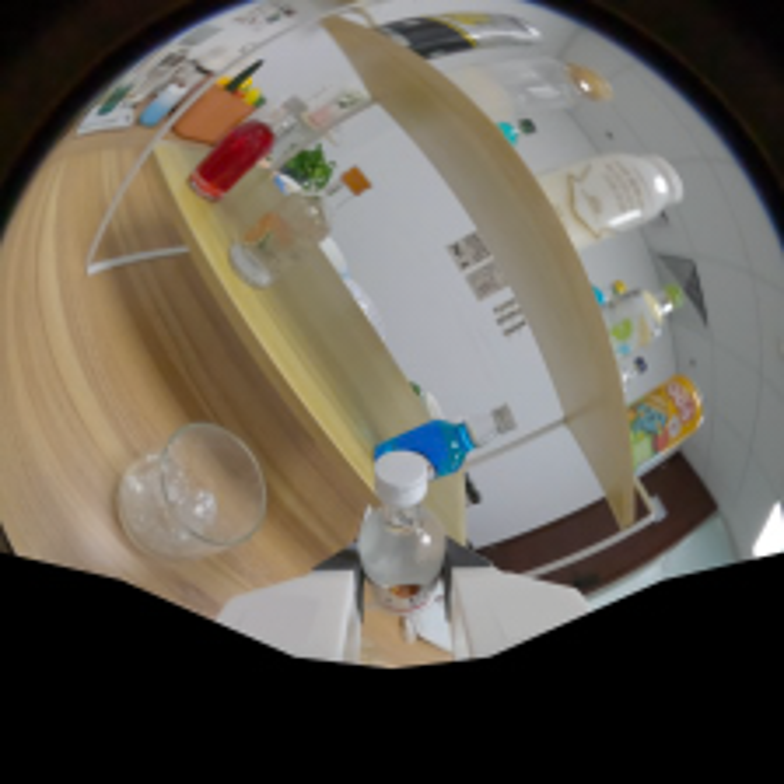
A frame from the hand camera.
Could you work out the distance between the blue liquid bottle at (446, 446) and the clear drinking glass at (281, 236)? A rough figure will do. about 6 inches
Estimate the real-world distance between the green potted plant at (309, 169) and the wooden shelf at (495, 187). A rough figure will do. about 51 inches
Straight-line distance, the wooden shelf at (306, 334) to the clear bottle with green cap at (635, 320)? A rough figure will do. about 9 inches
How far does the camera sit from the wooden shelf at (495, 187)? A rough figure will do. about 5 inches
